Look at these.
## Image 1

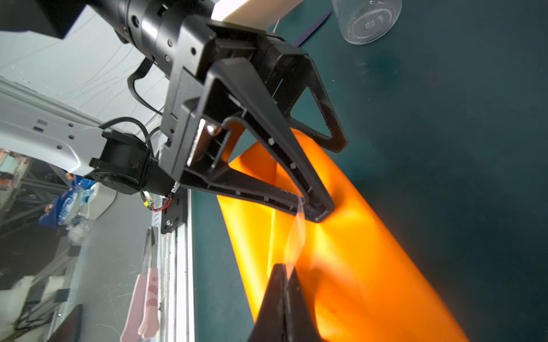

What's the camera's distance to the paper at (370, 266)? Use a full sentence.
The paper at (370, 266) appears at a camera distance of 9.1 centimeters.
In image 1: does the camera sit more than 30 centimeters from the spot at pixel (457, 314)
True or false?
False
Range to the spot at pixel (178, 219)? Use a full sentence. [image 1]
In camera coordinates, the spot at pixel (178, 219) has a depth of 37.2 centimeters.
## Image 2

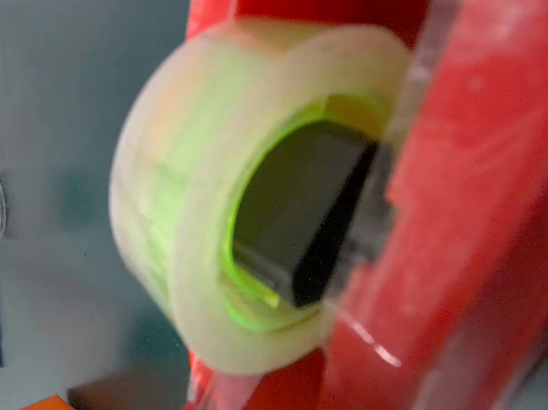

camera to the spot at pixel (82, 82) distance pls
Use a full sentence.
The spot at pixel (82, 82) lies at roughly 25.3 centimeters from the camera.
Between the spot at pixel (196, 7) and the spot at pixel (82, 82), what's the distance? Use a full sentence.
The distance of the spot at pixel (196, 7) from the spot at pixel (82, 82) is about 22.0 centimeters.
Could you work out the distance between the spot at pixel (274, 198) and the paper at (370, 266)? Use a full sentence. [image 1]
The paper at (370, 266) lies at a distance from the spot at pixel (274, 198) of about 5.7 centimeters.
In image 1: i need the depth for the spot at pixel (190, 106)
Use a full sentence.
The distance between the lens and the spot at pixel (190, 106) is 9.2 centimeters.
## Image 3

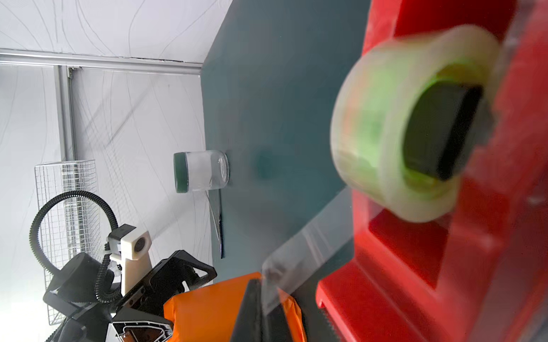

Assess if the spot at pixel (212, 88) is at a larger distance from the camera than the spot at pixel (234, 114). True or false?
True
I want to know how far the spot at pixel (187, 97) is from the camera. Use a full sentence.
In camera coordinates, the spot at pixel (187, 97) has a depth of 79.1 centimeters.
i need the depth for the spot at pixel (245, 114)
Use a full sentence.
The image puts the spot at pixel (245, 114) at a depth of 39.4 centimeters.
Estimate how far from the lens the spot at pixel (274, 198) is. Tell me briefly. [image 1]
The depth of the spot at pixel (274, 198) is 11.0 centimeters.
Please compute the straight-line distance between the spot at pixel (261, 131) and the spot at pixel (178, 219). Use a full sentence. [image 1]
Taking depth into account, the spot at pixel (261, 131) and the spot at pixel (178, 219) are 35.0 centimeters apart.
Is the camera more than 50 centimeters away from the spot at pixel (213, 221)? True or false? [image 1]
False
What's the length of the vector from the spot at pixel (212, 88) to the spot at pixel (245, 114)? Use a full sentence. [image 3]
From the spot at pixel (212, 88) to the spot at pixel (245, 114) it is 28.2 centimeters.
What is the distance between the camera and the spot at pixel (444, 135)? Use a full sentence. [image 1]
Measured from the camera, the spot at pixel (444, 135) is 20.5 centimeters away.
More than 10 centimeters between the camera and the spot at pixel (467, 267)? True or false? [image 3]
False
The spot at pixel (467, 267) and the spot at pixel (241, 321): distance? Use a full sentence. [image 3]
The straight-line distance between the spot at pixel (467, 267) and the spot at pixel (241, 321) is 6.7 centimeters.
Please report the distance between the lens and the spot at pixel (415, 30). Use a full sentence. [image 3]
The depth at the spot at pixel (415, 30) is 7.7 centimeters.
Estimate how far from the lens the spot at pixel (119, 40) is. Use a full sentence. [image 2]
Relative to the camera, the spot at pixel (119, 40) sits at a depth of 21.8 centimeters.
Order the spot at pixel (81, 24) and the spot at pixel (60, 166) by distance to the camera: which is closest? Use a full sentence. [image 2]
Of the spot at pixel (81, 24) and the spot at pixel (60, 166), the one in front from the camera's view is the spot at pixel (81, 24).
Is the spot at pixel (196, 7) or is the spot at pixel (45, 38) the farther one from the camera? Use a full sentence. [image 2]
Between the spot at pixel (45, 38) and the spot at pixel (196, 7), the one that lies farther from the camera is the spot at pixel (45, 38).
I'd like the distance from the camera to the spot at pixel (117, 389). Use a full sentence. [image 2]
Along the camera's viewing axis, the spot at pixel (117, 389) is 25.2 centimeters out.
